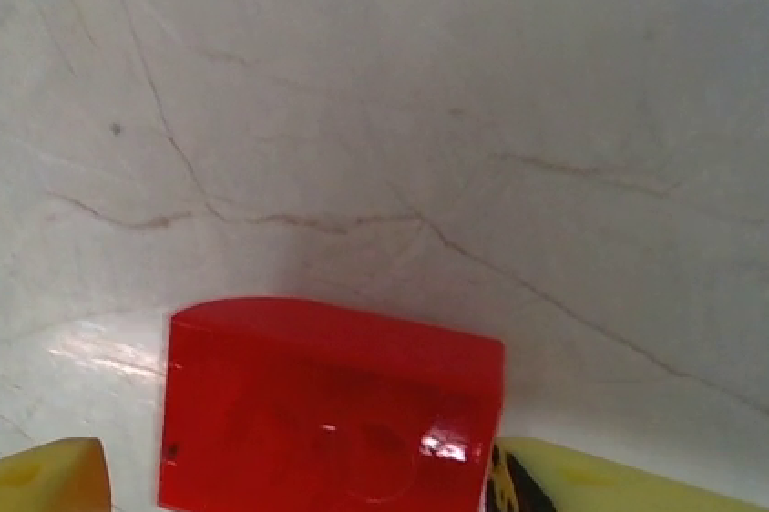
Q: how far forward must the claw go to be level with the red lego
A: 0.3 inches.
Q: State the lateral offset of the red lego with respect to the gripper tips.
A: Right 0.2 inches.
